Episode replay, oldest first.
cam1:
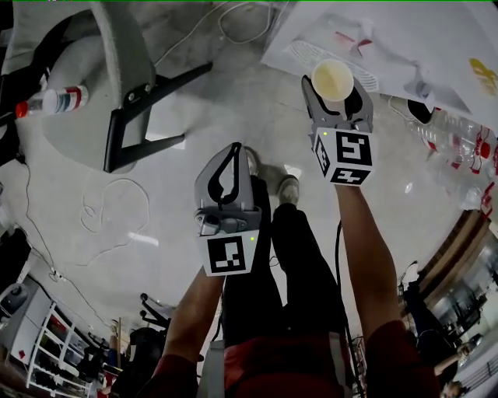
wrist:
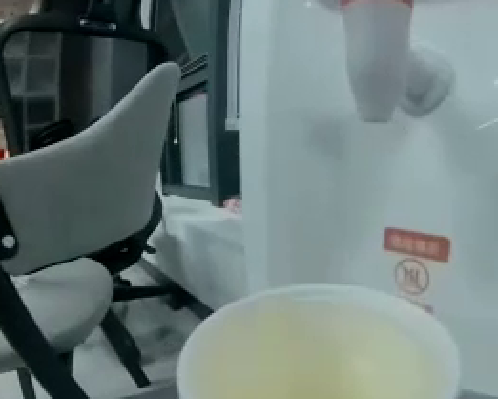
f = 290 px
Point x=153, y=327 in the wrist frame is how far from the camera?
109.1 cm
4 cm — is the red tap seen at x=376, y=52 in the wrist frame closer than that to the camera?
No
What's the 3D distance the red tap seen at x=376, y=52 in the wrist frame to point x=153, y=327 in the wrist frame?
122.4 cm
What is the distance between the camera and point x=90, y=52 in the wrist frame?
258.2 cm
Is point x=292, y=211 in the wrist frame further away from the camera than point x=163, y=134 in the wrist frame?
No
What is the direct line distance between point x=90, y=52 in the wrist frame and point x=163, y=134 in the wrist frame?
284.7 cm
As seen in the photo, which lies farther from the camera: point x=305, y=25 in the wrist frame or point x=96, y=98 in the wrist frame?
Point x=96, y=98 in the wrist frame
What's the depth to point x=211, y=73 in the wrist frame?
134.3 cm
